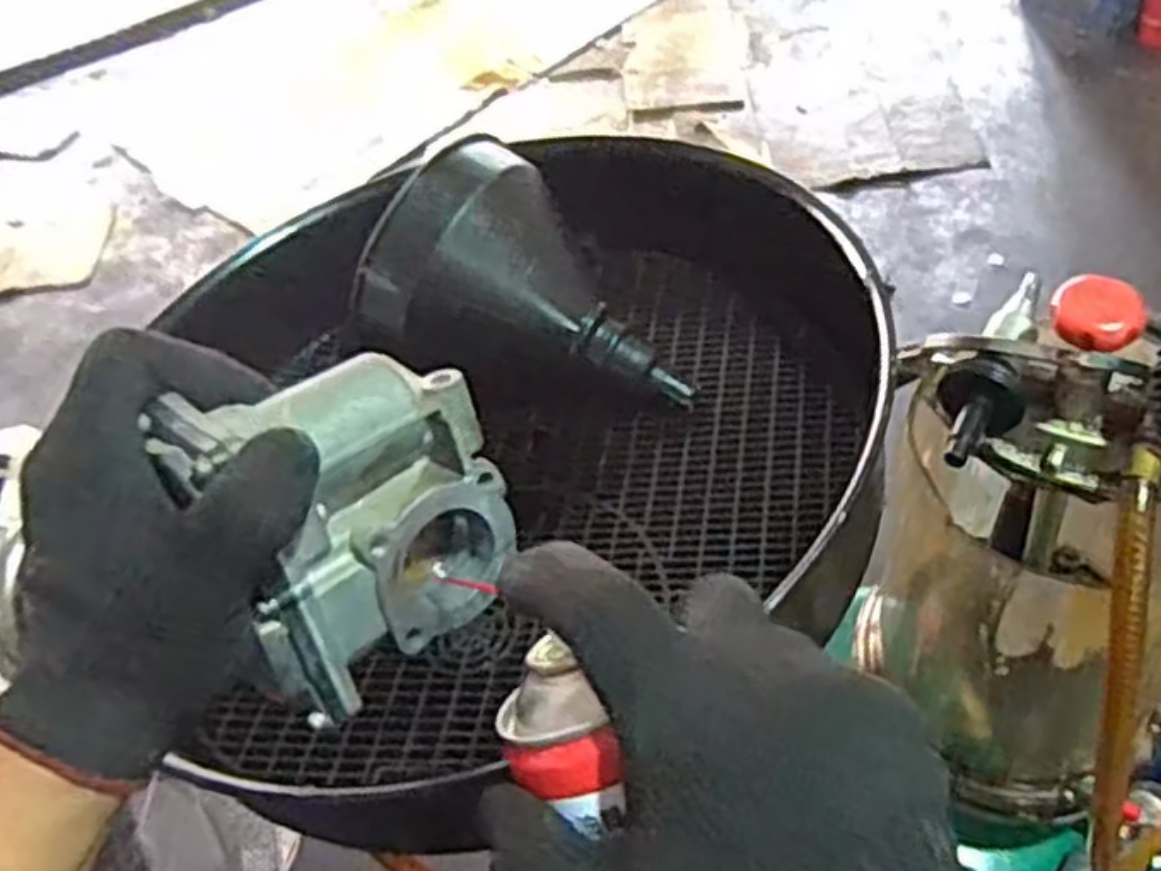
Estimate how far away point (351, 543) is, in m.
0.39
